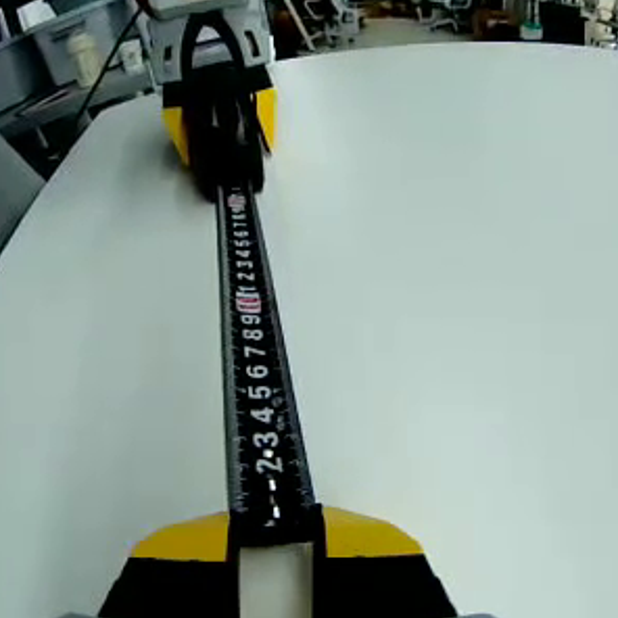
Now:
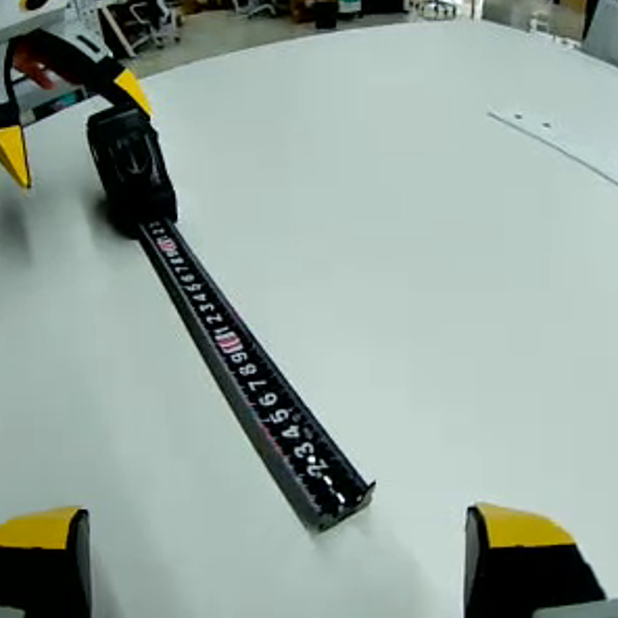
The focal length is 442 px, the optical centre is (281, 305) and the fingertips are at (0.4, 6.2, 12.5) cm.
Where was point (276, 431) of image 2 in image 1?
[246, 406]
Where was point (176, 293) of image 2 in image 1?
[222, 246]
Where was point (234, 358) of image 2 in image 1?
[245, 318]
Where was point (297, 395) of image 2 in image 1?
[290, 377]
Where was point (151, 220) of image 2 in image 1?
[233, 181]
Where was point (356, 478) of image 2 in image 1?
[308, 495]
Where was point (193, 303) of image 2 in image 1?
[231, 257]
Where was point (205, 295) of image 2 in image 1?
[250, 252]
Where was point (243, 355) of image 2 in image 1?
[255, 319]
